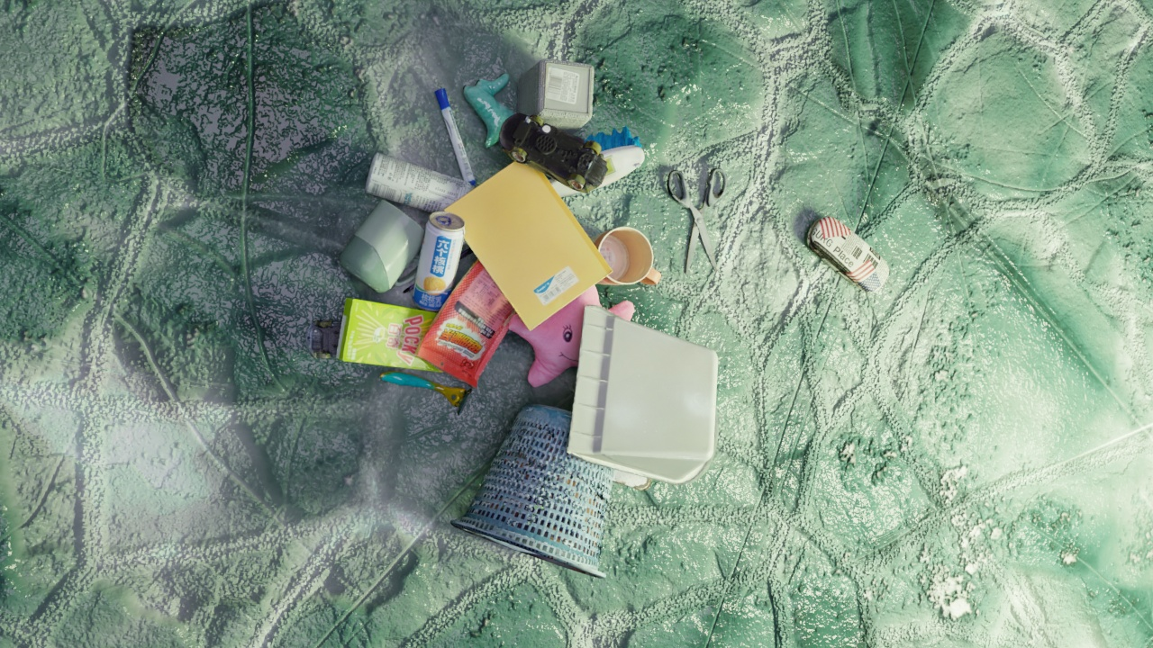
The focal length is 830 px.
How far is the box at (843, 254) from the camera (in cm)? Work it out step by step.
Opposite edges: (812, 225), (885, 282)
Physical size ≈ 15.5 cm
Apparent size = √((885 − 812)² + (282 − 225)²) = 93 px
Depth = focal length × physical size ÷ apparent size = 830 × 15.5 ÷ 93 = 138.3 cm
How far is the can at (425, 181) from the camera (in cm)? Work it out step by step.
Opposite edges: (372, 160), (469, 191)
Physical size ≈ 14.3 cm
Apparent size = √((469 − 372)² + (191 − 160)²) = 102 px
Depth = focal length × physical size ÷ apparent size = 830 × 14.3 ÷ 102 = 116.4 cm
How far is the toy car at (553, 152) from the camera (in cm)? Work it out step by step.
Opposite edges: (501, 127), (605, 176)
Physical size ≈ 15.8 cm
Apparent size = √((605 − 501)² + (176 − 127)²) = 115 px
Depth = focal length × physical size ÷ apparent size = 830 × 15.8 ÷ 115 = 114.0 cm
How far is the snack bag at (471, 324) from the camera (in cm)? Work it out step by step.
Opposite edges: (481, 263), (425, 360)
Physical size ≈ 16.1 cm
Apparent size = √((481 − 425)² + (360 − 263)²) = 112 px
Depth = focal length × physical size ÷ apparent size = 830 × 16.1 ÷ 112 = 119.3 cm
